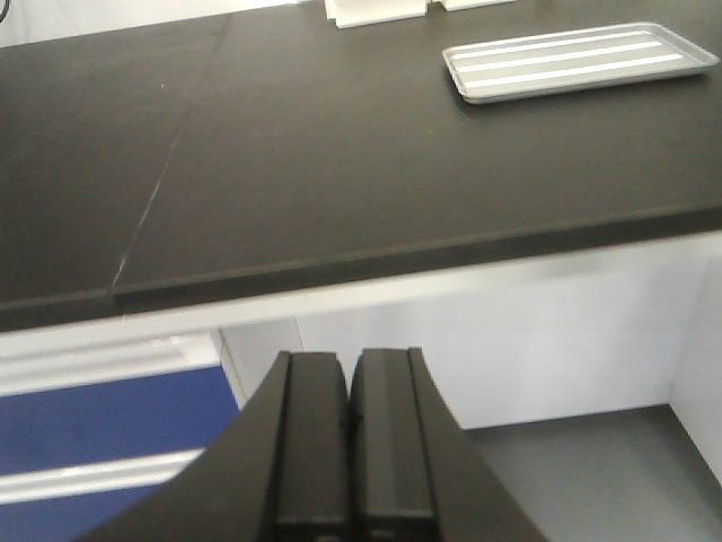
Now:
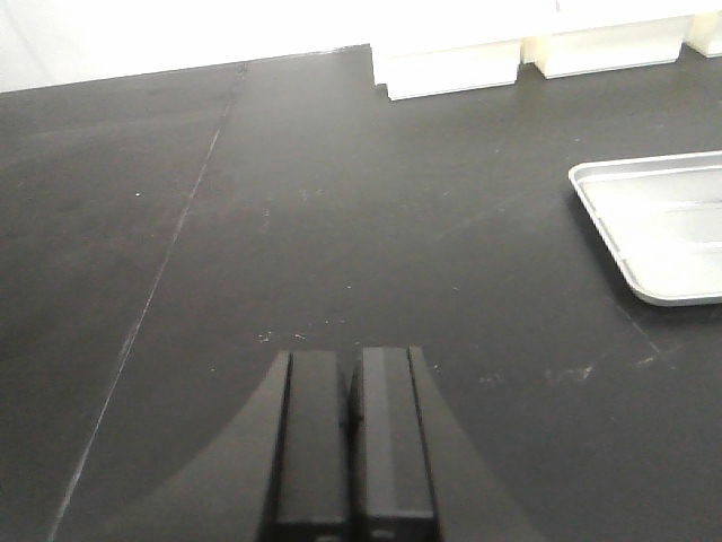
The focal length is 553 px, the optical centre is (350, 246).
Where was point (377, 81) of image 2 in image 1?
[329, 17]
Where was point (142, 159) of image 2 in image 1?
[161, 70]
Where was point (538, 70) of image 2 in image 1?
[442, 6]
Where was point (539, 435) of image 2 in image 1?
[400, 154]
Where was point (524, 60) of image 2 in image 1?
[432, 1]
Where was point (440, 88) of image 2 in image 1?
[374, 19]
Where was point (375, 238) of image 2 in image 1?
[322, 94]
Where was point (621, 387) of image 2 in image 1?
[446, 136]
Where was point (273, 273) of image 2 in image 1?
[258, 113]
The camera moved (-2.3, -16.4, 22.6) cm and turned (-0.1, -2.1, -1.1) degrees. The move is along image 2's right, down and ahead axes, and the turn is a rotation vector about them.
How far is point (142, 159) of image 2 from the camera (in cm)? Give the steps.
Same point in image 1: (161, 70)
Lens distortion: small
Without the rotation = (161, 70) rotated by (0.1, 2.1, 1.1) degrees = (187, 68)
Disparity in y = 68 − 159 = -91 px
Pixels from centre = 68 − 246 = -178 px
Depth = (focal length × move down − pixels from centre × move ahead) / disparity = (553 × (-16.4) − (-178) × 22.6) / (-91) = (-9069.2 − (-4022.8)) / (-91) = -5046.4 / (-91) = 55.5 cm
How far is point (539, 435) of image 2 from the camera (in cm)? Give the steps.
Same point in image 1: (400, 154)
Lens distortion: small
Without the rotation = (400, 154) rotated by (0.1, 2.1, 1.1) degrees = (422, 154)
Disparity in y = 154 − 435 = -281 px
Pixels from centre = 154 − 246 = -92 px
Depth = (focal length × move down − pixels from centre × move ahead) / disparity = (553 × (-16.4) − (-92) × 22.6) / (-281) = (-9069.2 − (-2079.2)) / (-281) = -6990 / (-281) = 24.9 cm
